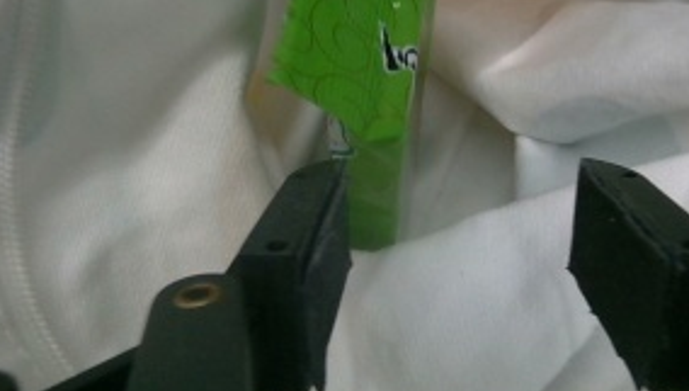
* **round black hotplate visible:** NO
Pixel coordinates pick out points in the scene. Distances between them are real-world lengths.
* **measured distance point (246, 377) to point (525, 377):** 11.6 centimetres
